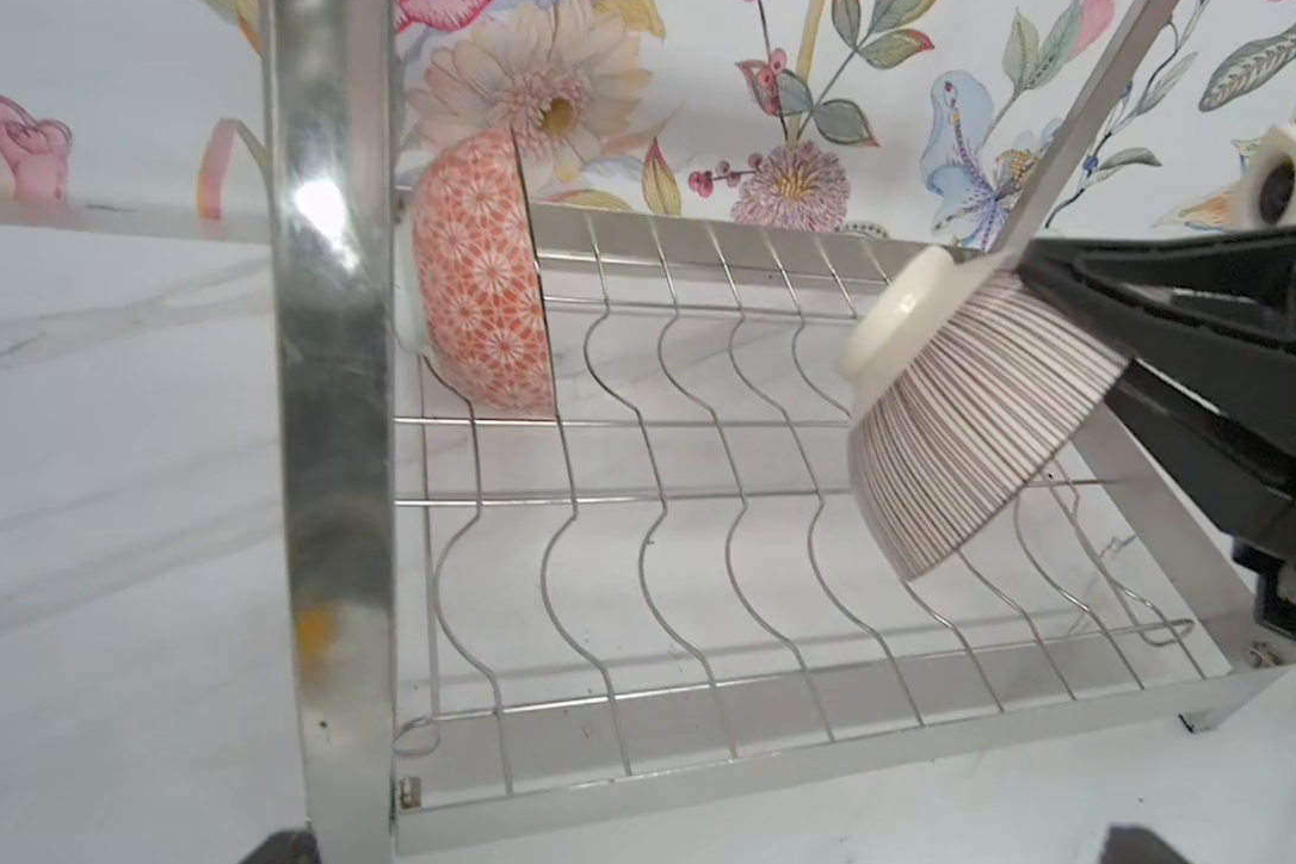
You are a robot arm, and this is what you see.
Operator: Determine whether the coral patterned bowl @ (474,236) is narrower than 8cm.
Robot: Yep
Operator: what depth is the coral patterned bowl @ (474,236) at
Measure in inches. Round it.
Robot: Looks like 11in.
